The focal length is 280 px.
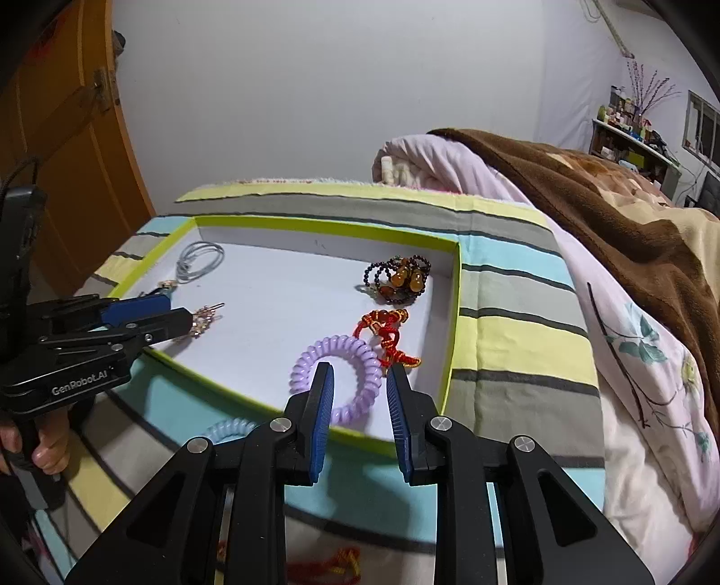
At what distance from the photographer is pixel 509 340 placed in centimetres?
16.4

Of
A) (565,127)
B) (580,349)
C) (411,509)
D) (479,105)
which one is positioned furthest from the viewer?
(565,127)

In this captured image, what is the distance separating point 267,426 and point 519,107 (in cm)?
178.8

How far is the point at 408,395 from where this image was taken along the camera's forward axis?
9.4cm

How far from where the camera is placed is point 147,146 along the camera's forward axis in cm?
85.5

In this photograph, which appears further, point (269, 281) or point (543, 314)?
point (269, 281)

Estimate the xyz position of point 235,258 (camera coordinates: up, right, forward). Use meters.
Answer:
(0.043, -0.119, 0.249)

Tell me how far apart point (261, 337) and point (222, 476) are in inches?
4.98

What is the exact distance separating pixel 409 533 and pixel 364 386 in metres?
0.083

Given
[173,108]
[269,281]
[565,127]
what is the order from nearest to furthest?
[269,281], [173,108], [565,127]

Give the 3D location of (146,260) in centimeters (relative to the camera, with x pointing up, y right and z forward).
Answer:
(4.3, -21.2, 21.5)

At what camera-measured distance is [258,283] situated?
222mm

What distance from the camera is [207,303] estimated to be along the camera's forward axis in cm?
20.9

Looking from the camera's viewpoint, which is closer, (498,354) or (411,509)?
(411,509)

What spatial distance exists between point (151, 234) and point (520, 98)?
1759 millimetres

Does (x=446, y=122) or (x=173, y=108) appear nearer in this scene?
(x=173, y=108)

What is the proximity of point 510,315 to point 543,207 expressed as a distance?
1.165 ft

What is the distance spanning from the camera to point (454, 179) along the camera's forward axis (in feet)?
1.451

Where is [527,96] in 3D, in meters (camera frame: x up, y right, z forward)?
(1.172, 0.961, 1.021)

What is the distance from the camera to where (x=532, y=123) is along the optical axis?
1147mm

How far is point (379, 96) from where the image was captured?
3.246 ft

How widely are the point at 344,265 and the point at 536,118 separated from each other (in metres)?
1.770

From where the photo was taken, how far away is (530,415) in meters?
0.128
